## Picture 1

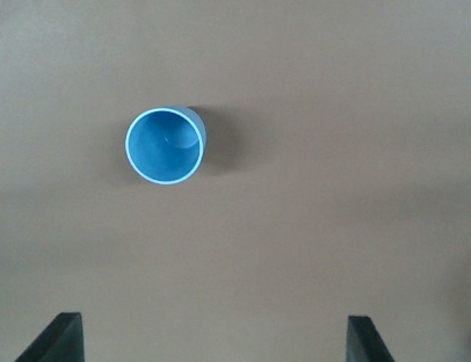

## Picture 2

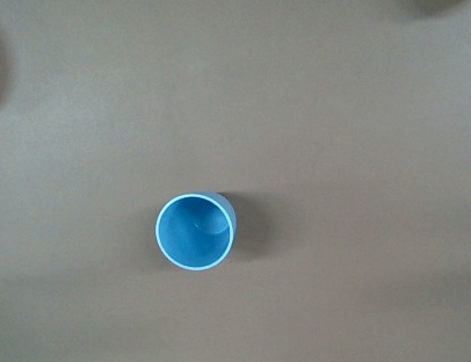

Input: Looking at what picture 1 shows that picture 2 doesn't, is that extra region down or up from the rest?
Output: Down
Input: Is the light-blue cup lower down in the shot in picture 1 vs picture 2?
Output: No
